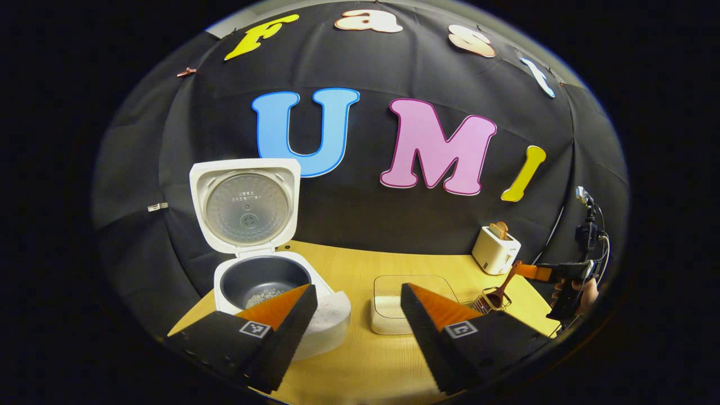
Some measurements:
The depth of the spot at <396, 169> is 509 millimetres.
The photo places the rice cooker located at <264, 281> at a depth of 397 millimetres.
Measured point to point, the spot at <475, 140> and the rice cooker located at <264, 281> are 758 millimetres apart.
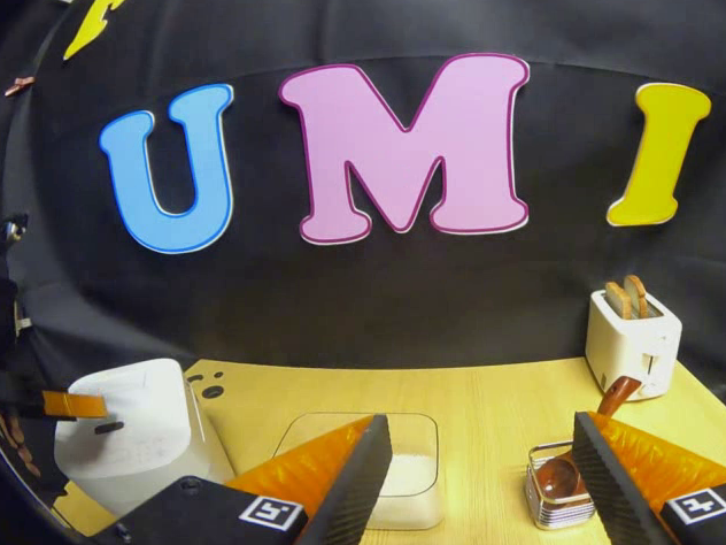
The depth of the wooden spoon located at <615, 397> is 305 millimetres.
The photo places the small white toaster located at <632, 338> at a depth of 443 millimetres.
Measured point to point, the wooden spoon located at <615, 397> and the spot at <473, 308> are 339 millimetres apart.
